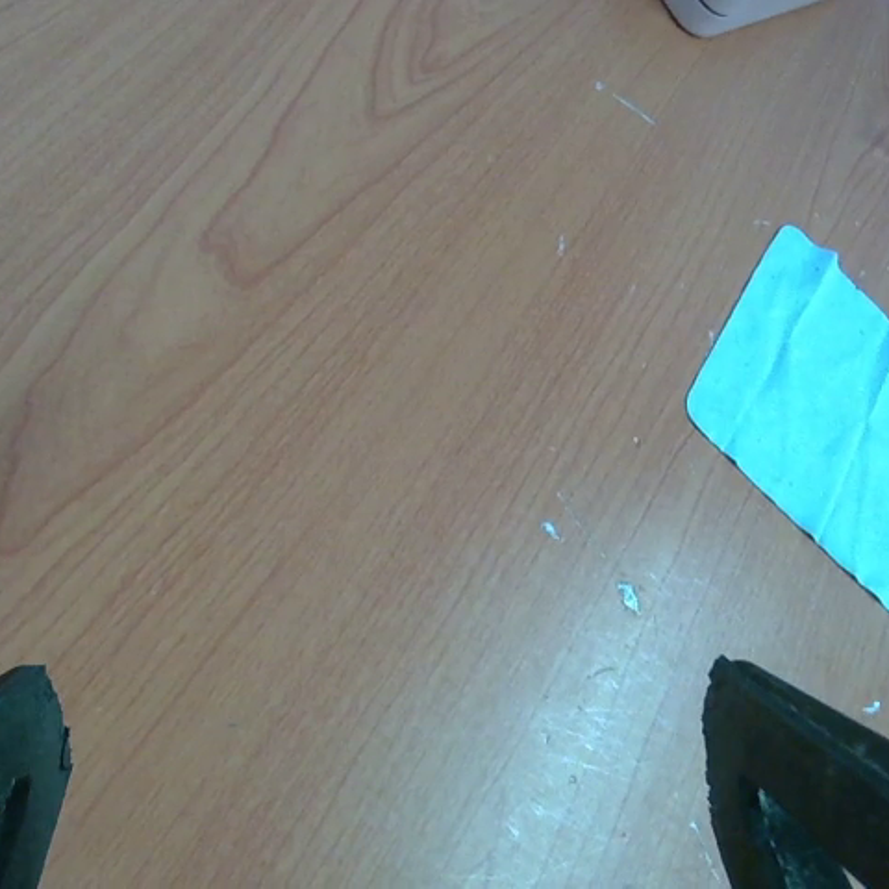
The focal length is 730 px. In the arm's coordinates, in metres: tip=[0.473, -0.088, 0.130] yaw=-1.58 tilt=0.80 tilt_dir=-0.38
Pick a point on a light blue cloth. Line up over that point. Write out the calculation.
Light blue cloth: at (817, 393)
Spot straight below the gripper: (232, 691)
Offset right in the image ≈ 0.252 m
Offset up in the image ≈ 0.123 m
Image right, in the arm's axes = (cos(yaw), sin(yaw)) = (cos(-1.58), sin(-1.58)) = (-0.009, -1.000)
Image up, in the arm's axes = (-sin(yaw), cos(yaw)) = (1.000, -0.009)
Move = offset right · image right + offset up · image up = 0.252 · (-0.009, -1.000) + 0.123 · (1.000, -0.009) = (0.121, -0.253) m
New position = tip + move = (0.473, -0.088) + (0.121, -0.253) = (0.594, -0.341) m
Length of the move = √(0.121² + (-0.253)²) = 0.280 m
Lined up before moving (within 0.02 m)? 0.280 ≥ 0.02, so no
